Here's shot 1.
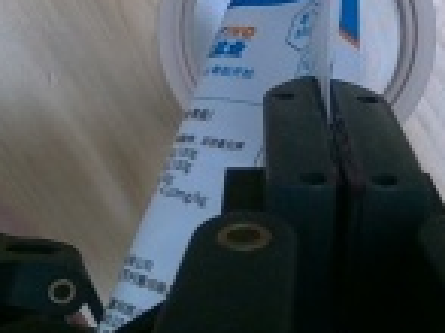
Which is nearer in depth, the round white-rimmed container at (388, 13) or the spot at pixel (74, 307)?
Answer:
The spot at pixel (74, 307).
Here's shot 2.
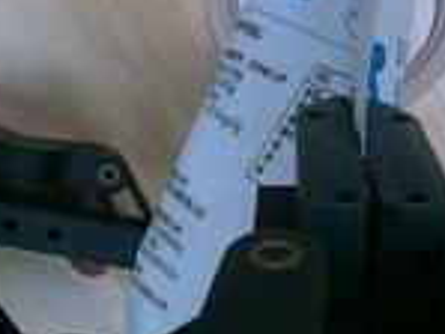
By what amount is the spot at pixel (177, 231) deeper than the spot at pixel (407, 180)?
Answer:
Approximately 6.0 centimetres.
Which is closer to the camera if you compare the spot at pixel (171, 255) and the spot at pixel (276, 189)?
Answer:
The spot at pixel (276, 189).
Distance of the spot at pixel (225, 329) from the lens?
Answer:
Approximately 6.3 centimetres.
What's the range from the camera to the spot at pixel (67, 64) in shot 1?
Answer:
Approximately 26.8 centimetres.
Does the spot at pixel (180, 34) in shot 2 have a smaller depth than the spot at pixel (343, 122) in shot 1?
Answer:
No.
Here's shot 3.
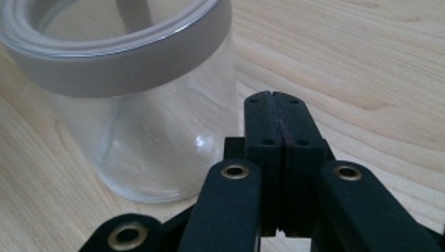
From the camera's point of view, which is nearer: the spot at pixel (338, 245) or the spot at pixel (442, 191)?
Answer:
The spot at pixel (338, 245).
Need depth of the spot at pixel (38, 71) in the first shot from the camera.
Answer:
Approximately 26.8 centimetres.
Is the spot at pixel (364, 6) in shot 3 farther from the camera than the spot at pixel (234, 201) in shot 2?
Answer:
Yes.
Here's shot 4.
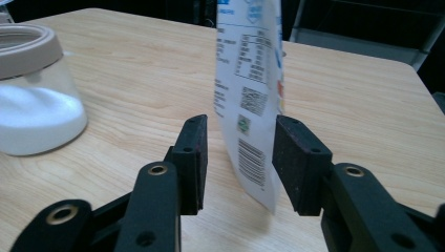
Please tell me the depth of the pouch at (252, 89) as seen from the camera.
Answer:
Approximately 14.6 centimetres.
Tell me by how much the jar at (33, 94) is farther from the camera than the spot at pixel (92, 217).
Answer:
Approximately 11.7 centimetres.
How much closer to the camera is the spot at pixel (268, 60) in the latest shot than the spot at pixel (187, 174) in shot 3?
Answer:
2.0 centimetres.
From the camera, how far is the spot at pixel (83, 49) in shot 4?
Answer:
Approximately 40.0 centimetres.
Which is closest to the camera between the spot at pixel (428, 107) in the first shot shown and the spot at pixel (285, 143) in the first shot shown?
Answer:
The spot at pixel (285, 143) in the first shot shown.
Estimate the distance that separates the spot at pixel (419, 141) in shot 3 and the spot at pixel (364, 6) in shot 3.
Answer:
Approximately 13.0 centimetres.
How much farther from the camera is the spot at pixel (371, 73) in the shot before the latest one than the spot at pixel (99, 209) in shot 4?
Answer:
13.9 centimetres.
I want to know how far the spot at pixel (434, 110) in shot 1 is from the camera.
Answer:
Approximately 27.6 centimetres.
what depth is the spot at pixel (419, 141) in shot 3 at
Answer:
Approximately 17.0 centimetres.
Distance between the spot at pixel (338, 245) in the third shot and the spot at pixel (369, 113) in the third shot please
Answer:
Approximately 13.7 centimetres.
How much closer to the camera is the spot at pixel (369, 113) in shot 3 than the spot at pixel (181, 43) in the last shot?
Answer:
26.4 centimetres.
